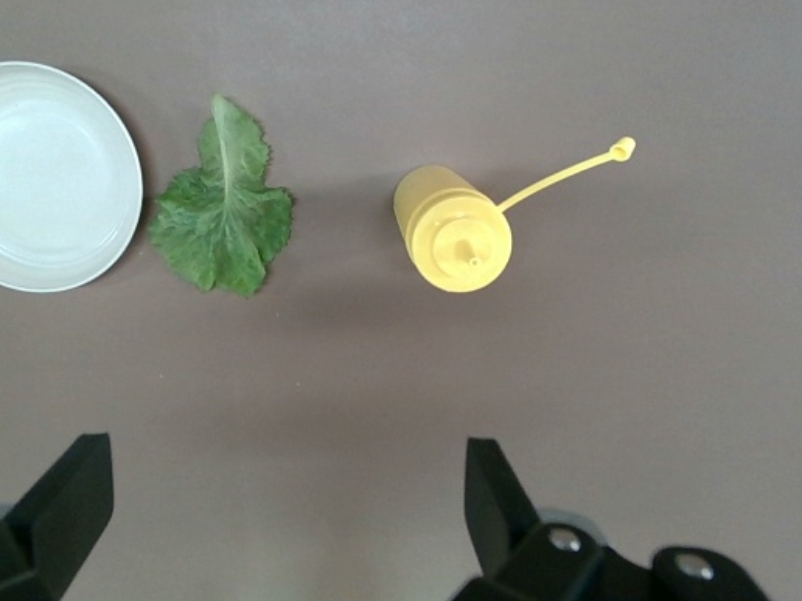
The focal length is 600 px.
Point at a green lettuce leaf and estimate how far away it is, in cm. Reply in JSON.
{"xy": [221, 207], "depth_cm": 51.6}
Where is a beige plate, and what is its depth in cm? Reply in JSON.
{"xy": [28, 177], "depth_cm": 52.9}
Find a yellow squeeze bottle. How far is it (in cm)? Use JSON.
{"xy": [453, 229], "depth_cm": 35.9}
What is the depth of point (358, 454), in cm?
58.4
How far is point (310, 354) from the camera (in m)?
0.563
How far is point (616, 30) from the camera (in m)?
0.490
